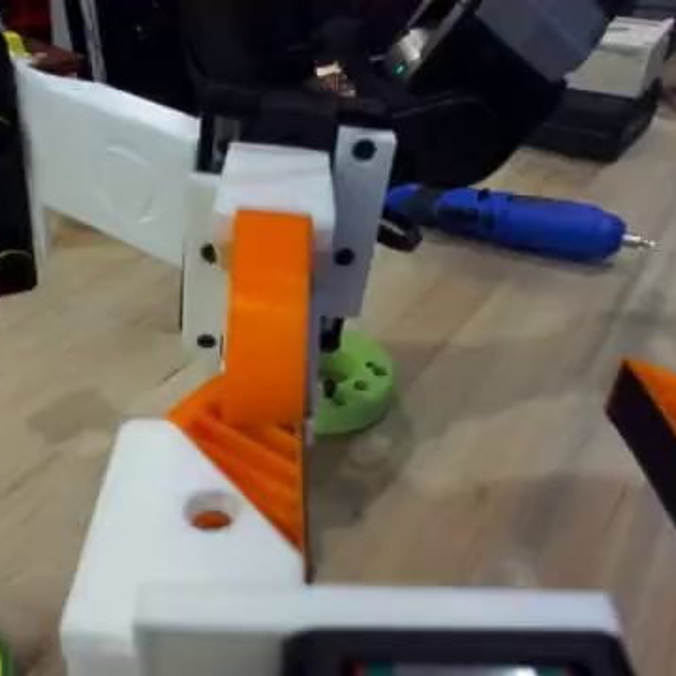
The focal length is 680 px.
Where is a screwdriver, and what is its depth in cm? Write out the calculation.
Location: (558, 228)
Opposite edges: (516, 249), (525, 195)
Apparent size = √((525 − 516)² + (249 − 195)²) = 55 px
Real size ≈ 4.5 cm
Depth = focal length × real size ÷ apparent size = 680 × 4.5 ÷ 55 = 55.6 cm
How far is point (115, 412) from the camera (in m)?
0.430
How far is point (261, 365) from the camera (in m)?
0.160
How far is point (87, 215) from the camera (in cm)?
29.3
